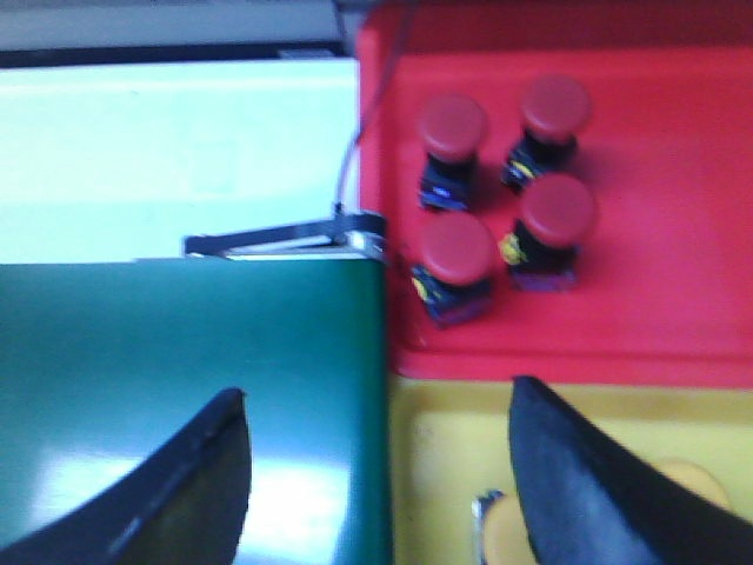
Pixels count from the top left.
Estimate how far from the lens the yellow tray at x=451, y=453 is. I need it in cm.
32.1
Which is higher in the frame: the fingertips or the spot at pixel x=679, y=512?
the fingertips
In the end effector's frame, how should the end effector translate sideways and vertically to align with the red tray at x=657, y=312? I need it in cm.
right by 16.2, then down by 7.3
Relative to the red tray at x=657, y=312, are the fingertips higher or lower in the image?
lower
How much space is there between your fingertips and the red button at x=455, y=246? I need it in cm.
17.5
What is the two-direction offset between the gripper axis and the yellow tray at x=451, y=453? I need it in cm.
right by 3.9, then down by 13.7
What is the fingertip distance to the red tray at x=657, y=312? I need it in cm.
27.9
